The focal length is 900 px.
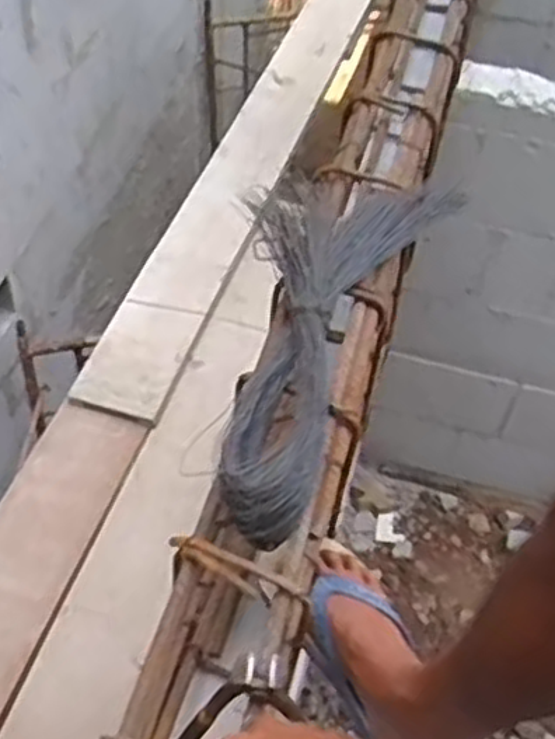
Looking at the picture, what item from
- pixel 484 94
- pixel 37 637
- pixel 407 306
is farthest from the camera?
pixel 37 637

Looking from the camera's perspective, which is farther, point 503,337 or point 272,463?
point 503,337

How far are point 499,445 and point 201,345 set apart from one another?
45.45 inches

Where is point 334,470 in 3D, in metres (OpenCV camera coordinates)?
(0.046, 0.084, 0.740)

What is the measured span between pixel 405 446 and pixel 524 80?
3.148 feet

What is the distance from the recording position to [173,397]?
9.183 feet

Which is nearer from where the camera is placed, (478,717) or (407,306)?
(478,717)

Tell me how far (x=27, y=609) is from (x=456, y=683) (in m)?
1.88

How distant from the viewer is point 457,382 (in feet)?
6.58

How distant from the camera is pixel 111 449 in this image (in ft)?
8.77

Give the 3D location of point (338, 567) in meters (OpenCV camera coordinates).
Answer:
(0.057, 0.188, 0.850)

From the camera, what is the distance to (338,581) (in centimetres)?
83.4

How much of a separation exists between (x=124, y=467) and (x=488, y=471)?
1055 millimetres

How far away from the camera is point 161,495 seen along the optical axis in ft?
8.58

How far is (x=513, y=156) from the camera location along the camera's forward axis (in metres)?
1.56

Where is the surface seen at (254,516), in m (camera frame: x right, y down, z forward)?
(-0.017, 0.105, 0.634)

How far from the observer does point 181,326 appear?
9.403ft

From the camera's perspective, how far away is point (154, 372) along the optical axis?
2.78 meters

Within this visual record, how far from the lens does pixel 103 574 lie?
237.3 cm

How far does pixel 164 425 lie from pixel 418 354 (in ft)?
3.42

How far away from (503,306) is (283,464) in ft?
4.21

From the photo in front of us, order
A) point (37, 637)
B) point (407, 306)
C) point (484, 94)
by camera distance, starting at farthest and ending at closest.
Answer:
point (37, 637)
point (407, 306)
point (484, 94)

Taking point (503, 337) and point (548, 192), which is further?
point (503, 337)
